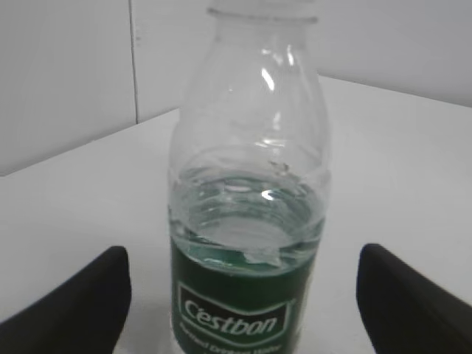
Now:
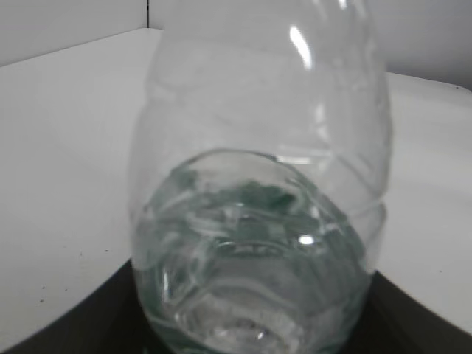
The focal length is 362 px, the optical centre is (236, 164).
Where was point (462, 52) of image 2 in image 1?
out of view
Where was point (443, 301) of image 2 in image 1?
out of view
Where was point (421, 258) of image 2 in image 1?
out of view
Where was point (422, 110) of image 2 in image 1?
out of view
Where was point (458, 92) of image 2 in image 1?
out of view
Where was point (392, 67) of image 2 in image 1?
out of view
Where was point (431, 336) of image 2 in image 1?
on the gripper
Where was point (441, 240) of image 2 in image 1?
out of view
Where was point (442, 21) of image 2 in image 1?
out of view
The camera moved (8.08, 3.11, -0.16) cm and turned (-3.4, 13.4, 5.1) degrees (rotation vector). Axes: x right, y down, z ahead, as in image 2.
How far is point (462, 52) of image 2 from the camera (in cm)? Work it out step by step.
In image 1: out of view, so can't triangulate
Estimated depth ≈ 56.1 cm
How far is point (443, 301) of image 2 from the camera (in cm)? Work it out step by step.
In image 1: out of view, so can't triangulate
Estimated depth ≈ 19.2 cm
